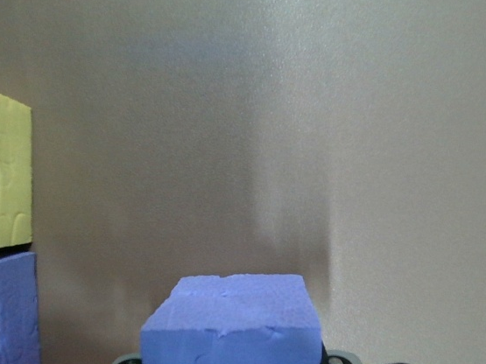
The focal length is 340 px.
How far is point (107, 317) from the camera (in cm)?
16.7
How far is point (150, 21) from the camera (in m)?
0.165
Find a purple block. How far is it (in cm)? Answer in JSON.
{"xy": [231, 347], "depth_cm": 10.7}
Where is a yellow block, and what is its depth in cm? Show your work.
Pixel: (3, 175)
Opposite edges: (7, 96), (7, 246)
Apparent span = 246 - 96 = 150 px
True span ~ 6.5 cm
Distance = focal length * true span / apparent span = 340 * 6.5 / 150 = 14.7 cm
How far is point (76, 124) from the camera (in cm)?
16.3
